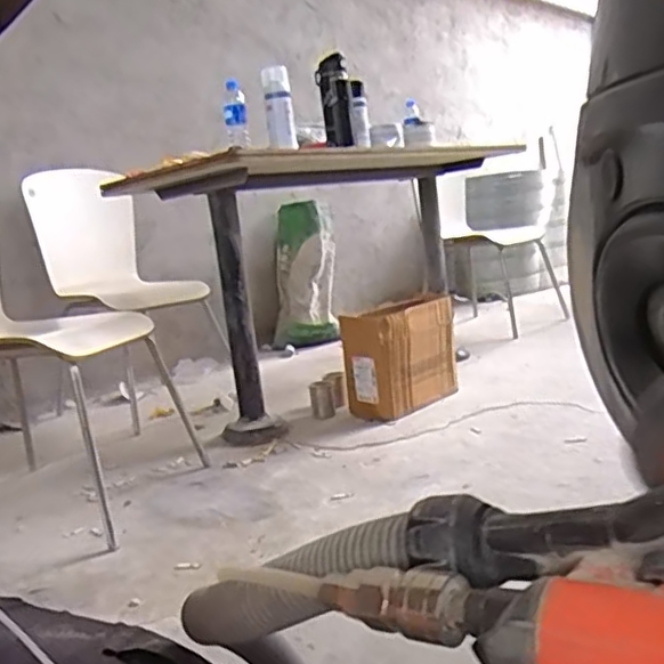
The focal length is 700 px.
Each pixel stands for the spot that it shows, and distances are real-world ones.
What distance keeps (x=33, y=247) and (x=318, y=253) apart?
1065mm

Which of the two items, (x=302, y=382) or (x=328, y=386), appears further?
(x=302, y=382)

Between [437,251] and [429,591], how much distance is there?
2085 millimetres

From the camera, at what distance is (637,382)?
49.4 cm

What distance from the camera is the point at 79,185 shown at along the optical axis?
7.483ft

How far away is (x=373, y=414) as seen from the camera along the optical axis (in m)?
1.83

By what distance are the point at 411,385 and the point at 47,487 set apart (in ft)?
3.00

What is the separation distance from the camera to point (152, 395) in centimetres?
231.4

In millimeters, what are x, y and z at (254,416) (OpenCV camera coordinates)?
(-201, 222, 1838)

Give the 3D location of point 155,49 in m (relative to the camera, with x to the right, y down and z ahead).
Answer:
(-0.630, -1.009, 2.514)

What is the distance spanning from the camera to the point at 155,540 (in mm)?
1314

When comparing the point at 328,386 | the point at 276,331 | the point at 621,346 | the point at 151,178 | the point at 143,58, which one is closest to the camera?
the point at 621,346

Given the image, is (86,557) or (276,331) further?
(276,331)

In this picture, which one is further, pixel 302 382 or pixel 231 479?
pixel 302 382

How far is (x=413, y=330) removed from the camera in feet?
5.93

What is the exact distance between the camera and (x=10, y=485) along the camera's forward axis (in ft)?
5.39

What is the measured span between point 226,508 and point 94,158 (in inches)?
56.64

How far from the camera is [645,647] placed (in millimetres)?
207

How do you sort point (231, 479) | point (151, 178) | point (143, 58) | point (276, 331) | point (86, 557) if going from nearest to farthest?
point (86, 557), point (231, 479), point (151, 178), point (143, 58), point (276, 331)

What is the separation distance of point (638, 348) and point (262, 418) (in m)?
1.43

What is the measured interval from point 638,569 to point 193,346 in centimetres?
247.0

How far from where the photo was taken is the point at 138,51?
8.145 ft

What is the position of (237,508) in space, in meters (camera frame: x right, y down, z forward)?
(-0.189, 0.354, 1.414)
